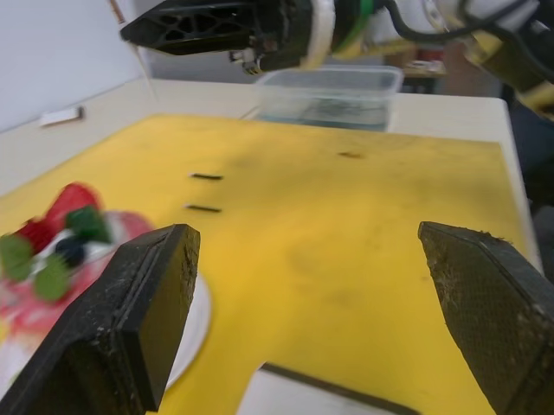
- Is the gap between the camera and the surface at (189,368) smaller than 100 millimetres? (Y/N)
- N
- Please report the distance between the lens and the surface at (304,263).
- Depth: 246 millimetres.
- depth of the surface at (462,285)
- 79 millimetres, roughly.
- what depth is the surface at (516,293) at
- That's 62 millimetres.
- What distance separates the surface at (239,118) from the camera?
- I'd estimate 538 millimetres.
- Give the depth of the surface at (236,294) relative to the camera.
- Close to 228 millimetres.
